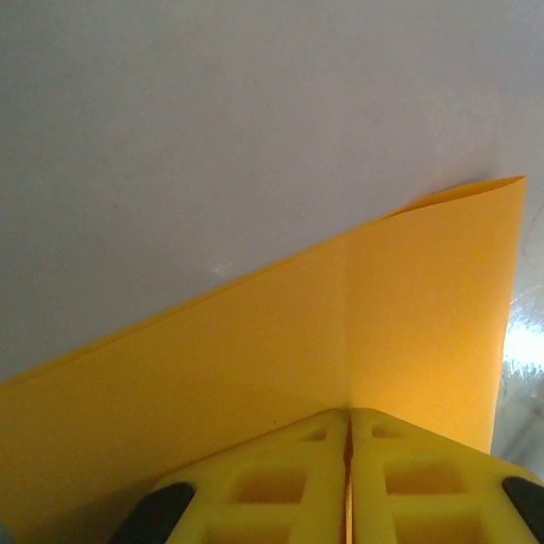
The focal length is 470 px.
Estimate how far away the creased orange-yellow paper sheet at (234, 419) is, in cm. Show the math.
Physical size ≈ 10.8 cm
Edge pixels: (1, 520), (508, 301)
Apparent size = √((508 − 1)² + (520 − 301)²) = 552 px
Distance = focal length × physical size ÷ apparent size = 470 × 10.8 ÷ 552 = 9.2 cm
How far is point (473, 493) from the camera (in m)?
0.061
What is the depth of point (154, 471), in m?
0.067
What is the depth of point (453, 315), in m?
0.106
